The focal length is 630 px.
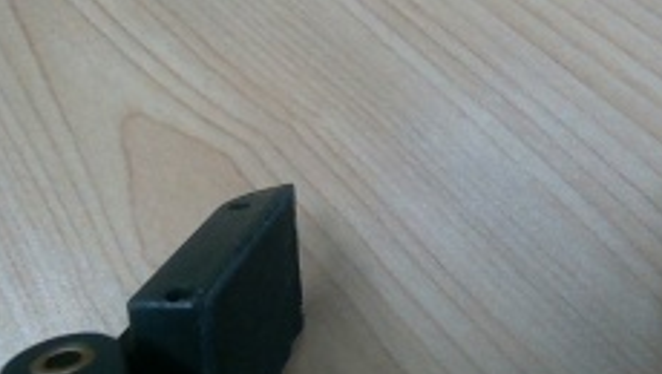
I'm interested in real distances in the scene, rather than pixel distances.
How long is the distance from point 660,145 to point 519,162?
2.8 centimetres

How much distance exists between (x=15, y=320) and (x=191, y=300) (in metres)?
0.06

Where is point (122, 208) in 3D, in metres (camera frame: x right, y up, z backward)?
(-0.038, -0.004, -0.124)

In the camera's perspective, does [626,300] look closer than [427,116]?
Yes

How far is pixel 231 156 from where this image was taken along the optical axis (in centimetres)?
12.7

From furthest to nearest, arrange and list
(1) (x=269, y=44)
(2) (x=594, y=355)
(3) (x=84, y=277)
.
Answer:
(1) (x=269, y=44), (3) (x=84, y=277), (2) (x=594, y=355)

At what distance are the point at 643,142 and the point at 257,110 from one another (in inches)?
3.04

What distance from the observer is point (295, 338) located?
107 mm

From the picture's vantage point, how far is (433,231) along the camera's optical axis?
0.367 feet

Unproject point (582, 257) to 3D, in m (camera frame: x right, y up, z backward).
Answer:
(0.044, -0.012, -0.105)

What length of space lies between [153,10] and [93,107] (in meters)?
0.03

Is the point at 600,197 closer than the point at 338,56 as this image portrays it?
Yes

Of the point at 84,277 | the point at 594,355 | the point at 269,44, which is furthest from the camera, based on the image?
the point at 269,44

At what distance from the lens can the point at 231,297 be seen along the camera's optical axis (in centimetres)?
7.2

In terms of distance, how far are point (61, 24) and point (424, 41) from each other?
3.19 inches

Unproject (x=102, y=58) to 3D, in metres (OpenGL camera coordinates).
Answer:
(-0.048, 0.027, -0.144)

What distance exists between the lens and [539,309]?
10.2 cm

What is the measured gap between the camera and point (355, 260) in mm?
112

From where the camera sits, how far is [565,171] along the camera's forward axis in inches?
4.49

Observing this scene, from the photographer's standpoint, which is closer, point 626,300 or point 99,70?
point 626,300

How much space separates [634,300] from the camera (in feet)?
0.33

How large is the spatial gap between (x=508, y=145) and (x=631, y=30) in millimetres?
42

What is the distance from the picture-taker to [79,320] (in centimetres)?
11.4
